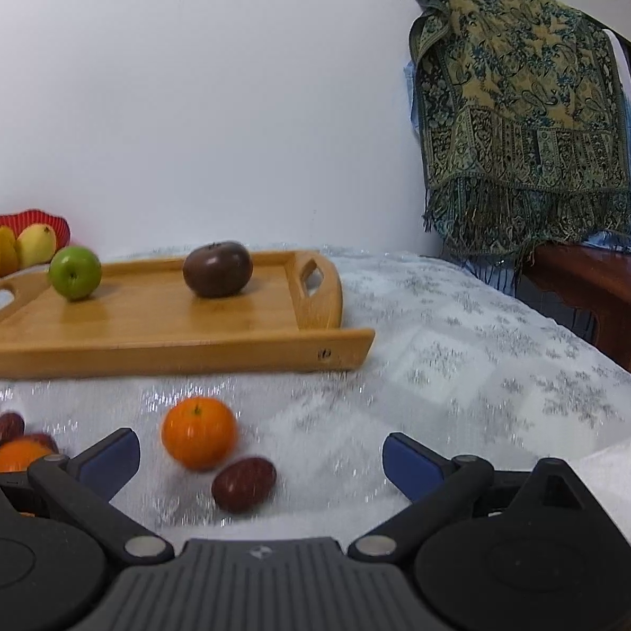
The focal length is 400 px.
### If I add a logo on one half, which half makes it overlap the part of the wooden tray near (140, 339), left or right?
left

### Would sliding the dark purple fruit near (217, 269) a little rightward in the image bring it nearer to the green apple?
no

### If a cover slid in from the right edge of the image, would the green apple be hidden before or after the dark purple fruit near (217, 269)?
after

